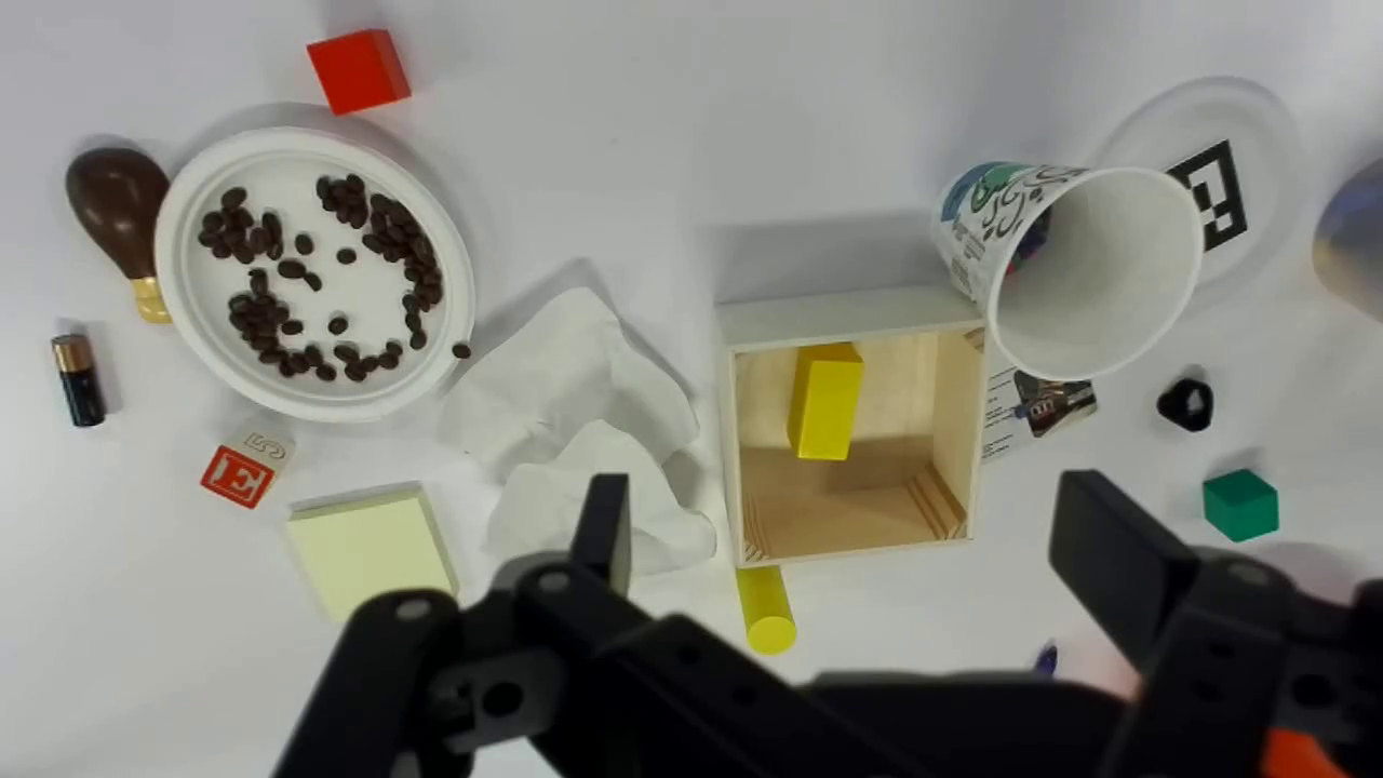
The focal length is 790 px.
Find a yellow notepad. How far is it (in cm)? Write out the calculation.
Position in the image: (374, 545)
Opposite edges: (299, 567), (440, 532)
Size in pixels = √((440 − 299)² + (567 − 532)²) = 145 px
True size ≈ 8.9 cm
Depth = focal length × true size / size in pixels = 790 × 8.9 / 145 = 48.5 cm
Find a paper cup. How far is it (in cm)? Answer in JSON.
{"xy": [1091, 270], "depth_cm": 39.7}
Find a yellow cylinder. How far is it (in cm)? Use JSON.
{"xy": [765, 612], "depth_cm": 46.1}
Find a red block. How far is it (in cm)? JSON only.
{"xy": [360, 70], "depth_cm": 35.0}
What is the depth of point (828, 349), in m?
0.43
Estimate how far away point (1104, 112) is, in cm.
40.6
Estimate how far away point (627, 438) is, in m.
0.44
